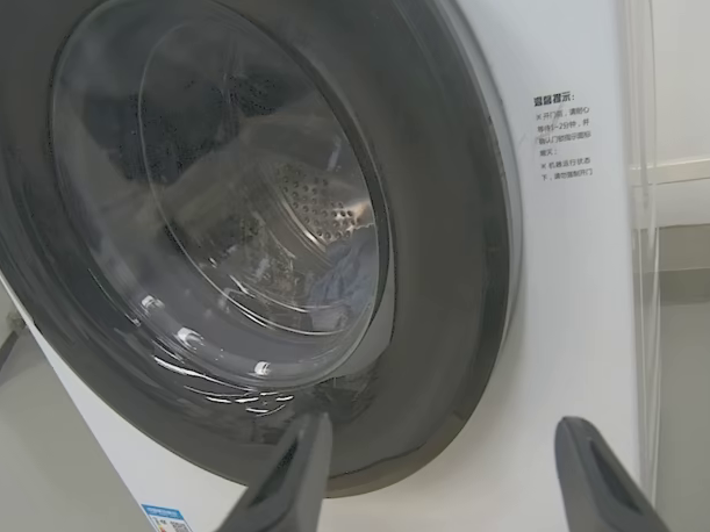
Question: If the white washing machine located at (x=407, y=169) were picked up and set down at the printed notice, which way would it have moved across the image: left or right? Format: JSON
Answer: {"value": "right"}

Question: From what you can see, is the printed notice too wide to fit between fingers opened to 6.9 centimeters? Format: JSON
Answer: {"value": false}

